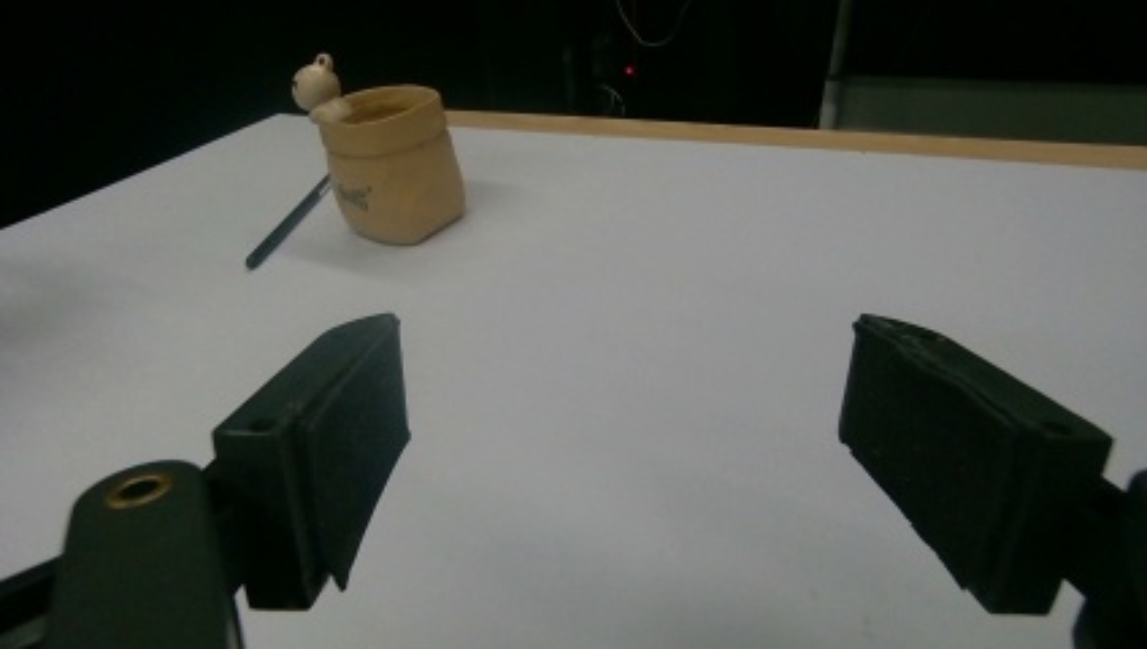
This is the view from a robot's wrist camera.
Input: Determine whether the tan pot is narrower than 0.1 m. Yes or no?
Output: Yes.
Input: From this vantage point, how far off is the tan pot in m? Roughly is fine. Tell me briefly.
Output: 0.33 m, roughly.
